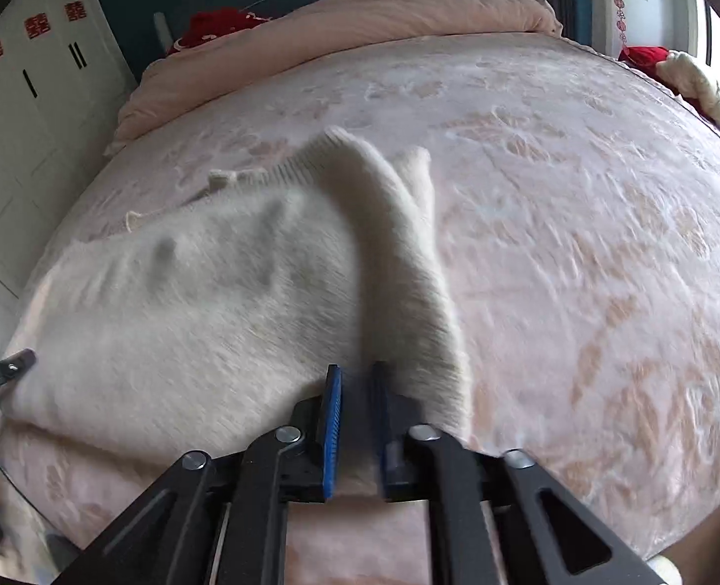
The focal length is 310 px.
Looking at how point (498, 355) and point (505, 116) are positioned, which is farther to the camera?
point (505, 116)

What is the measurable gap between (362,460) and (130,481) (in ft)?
0.476

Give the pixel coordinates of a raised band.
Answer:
[406, 244]

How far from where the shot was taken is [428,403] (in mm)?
103

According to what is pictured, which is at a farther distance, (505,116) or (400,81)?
(400,81)

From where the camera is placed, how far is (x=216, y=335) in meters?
0.146

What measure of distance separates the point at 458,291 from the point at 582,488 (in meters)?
0.115

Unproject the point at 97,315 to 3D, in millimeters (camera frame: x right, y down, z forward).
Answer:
(-210, 17, 179)

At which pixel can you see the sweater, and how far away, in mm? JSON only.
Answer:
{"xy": [198, 323], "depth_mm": 154}

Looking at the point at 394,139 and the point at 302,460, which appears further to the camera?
the point at 394,139

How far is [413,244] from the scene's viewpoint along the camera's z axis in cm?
13.8

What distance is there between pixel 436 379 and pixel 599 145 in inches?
11.56

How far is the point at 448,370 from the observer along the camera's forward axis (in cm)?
10.6

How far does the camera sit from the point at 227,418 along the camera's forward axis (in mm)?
119

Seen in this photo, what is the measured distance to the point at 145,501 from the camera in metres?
0.046

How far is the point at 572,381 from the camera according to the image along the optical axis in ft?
0.360

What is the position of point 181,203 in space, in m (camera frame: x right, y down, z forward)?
(-0.204, -0.104, 0.301)

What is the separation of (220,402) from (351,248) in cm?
10.0

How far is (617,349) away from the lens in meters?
0.110
